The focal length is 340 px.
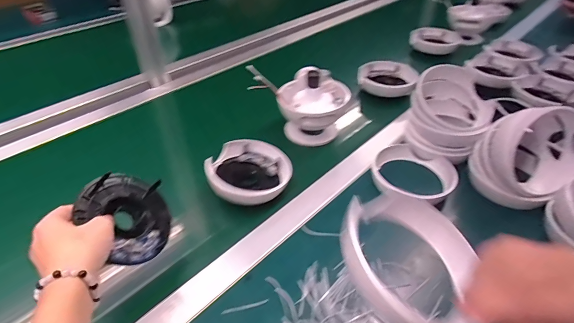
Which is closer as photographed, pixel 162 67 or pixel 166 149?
pixel 162 67

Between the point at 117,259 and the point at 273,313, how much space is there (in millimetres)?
168

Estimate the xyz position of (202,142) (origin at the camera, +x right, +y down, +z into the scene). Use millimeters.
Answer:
(-217, -48, 878)

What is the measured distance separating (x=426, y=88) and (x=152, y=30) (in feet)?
1.784

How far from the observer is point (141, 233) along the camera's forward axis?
378 millimetres

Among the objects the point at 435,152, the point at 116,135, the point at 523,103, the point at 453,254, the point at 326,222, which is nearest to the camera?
the point at 453,254

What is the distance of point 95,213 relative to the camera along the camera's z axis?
356 millimetres

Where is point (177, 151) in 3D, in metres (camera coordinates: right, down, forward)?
(-0.281, -0.027, 0.875)

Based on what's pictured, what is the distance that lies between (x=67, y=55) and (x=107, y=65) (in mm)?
103

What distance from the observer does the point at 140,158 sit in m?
0.865

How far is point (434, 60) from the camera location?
0.879 m

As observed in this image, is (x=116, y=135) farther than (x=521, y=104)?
Yes

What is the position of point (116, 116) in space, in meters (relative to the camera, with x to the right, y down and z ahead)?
(-0.402, -0.107, 0.807)

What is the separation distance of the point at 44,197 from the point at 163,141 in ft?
0.959

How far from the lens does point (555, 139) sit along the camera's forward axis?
0.514m

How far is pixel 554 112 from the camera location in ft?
1.491

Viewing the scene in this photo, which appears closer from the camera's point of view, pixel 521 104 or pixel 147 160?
pixel 521 104

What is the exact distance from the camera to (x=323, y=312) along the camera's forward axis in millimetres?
363

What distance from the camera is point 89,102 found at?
2.549ft

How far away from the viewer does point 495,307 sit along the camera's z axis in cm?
22.9

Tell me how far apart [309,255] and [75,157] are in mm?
668

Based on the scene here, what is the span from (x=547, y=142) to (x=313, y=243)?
398 millimetres

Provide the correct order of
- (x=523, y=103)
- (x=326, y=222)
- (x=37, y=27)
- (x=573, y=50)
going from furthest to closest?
(x=37, y=27), (x=573, y=50), (x=523, y=103), (x=326, y=222)
